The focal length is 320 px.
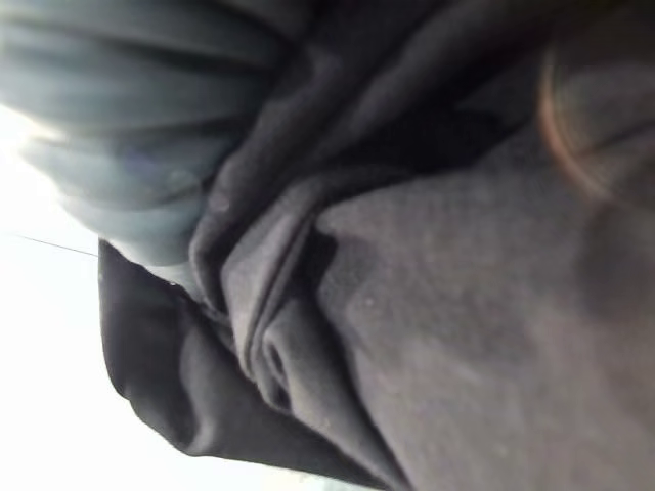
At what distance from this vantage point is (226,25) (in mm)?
91

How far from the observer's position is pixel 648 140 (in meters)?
0.05

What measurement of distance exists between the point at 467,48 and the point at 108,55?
9.9 cm

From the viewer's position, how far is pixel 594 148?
50mm

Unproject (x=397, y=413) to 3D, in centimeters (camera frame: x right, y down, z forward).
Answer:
(1.7, 3.1, 6.4)

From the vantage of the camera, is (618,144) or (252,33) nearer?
(618,144)

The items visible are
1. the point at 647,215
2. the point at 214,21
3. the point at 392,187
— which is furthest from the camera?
the point at 214,21

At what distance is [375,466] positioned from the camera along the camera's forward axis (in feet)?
0.33

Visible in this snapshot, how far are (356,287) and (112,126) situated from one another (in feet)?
0.34

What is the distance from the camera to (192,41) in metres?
0.09

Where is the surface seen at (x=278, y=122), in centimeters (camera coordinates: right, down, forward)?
(-1.0, -4.2, 9.9)

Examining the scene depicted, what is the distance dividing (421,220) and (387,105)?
0.115 feet

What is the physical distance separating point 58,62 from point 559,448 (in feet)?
0.49

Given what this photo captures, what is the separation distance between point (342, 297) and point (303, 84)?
6.5 centimetres

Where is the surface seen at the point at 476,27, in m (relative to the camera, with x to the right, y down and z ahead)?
(0.037, -0.053, 0.073)

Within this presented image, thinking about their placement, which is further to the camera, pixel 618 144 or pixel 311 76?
pixel 311 76

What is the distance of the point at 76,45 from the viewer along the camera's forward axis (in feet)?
0.30

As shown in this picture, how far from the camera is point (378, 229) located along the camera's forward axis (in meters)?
0.06

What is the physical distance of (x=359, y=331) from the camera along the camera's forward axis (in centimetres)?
6.8

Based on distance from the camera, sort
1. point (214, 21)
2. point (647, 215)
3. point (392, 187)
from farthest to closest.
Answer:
point (214, 21), point (392, 187), point (647, 215)

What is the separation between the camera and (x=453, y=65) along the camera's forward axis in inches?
3.18

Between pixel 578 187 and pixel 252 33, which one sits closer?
pixel 578 187

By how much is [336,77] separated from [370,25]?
3.4 centimetres
